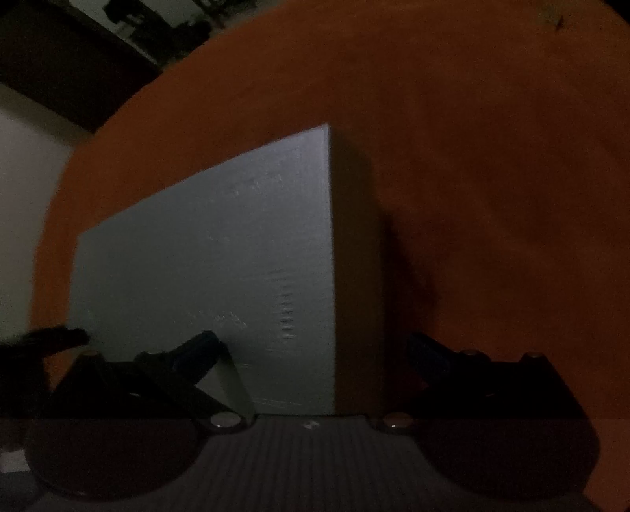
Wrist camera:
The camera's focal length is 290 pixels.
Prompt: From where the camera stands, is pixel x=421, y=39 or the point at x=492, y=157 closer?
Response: The point at x=492, y=157

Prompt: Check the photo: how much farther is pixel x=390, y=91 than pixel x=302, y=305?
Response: 116 mm

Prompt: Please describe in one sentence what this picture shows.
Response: The picture shows a box-like object with a grey face and a brownish side resting on an orange-red surface, with the dark fingers of a gripper in the foreground.

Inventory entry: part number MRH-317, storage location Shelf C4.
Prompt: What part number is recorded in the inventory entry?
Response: The recorded part number is MRH-317.

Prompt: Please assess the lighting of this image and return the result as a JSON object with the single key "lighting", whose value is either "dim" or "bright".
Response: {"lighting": "dim"}

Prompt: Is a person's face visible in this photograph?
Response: No, none is visible.

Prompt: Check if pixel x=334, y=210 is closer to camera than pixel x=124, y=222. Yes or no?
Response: Yes

